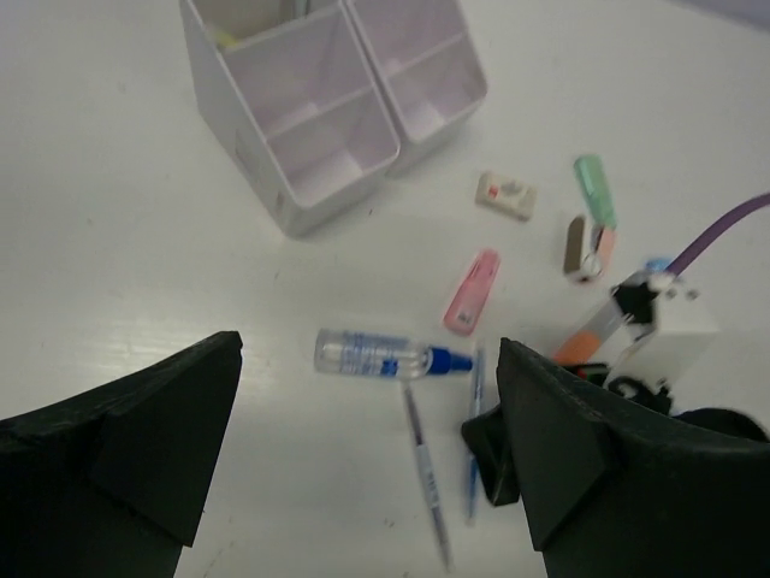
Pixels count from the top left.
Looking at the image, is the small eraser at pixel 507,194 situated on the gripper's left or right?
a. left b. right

b

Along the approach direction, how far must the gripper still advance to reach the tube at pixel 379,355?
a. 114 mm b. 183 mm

a

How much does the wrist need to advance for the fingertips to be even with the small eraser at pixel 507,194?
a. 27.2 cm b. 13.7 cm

a

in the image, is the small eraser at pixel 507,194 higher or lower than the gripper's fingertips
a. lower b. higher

b

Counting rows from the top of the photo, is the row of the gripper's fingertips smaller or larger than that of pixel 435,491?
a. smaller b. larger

a

